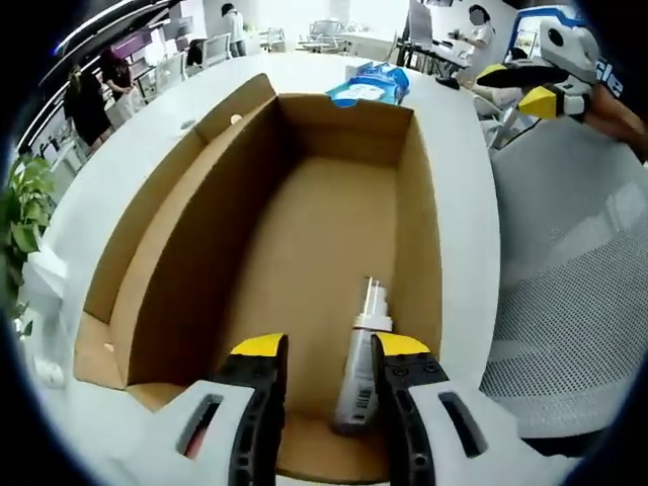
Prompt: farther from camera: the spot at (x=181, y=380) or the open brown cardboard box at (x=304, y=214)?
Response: open brown cardboard box at (x=304, y=214)

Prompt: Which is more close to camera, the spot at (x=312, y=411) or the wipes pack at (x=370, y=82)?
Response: spot at (x=312, y=411)

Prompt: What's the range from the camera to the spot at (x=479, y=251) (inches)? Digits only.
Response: 8.1

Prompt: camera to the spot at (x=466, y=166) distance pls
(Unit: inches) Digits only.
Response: 11.0

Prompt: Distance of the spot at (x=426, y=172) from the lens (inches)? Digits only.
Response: 5.4

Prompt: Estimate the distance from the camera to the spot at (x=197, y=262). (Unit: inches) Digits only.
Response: 5.4

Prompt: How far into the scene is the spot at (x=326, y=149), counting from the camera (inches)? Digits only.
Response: 9.7

